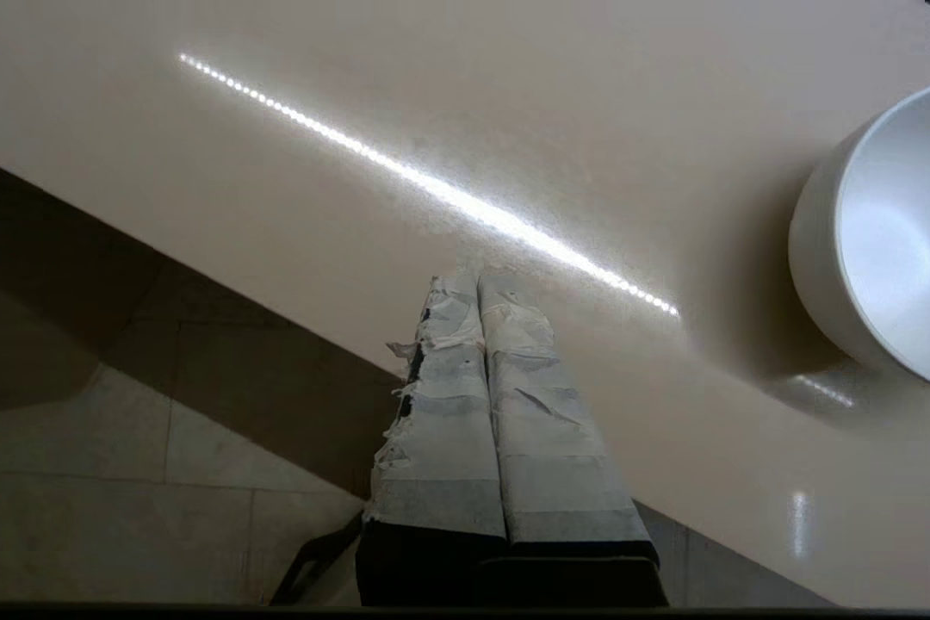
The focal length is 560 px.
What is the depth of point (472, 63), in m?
0.257
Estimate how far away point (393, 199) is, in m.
0.253
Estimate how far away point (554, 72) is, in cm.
25.8
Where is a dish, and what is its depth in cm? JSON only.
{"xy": [894, 232], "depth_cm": 24.1}
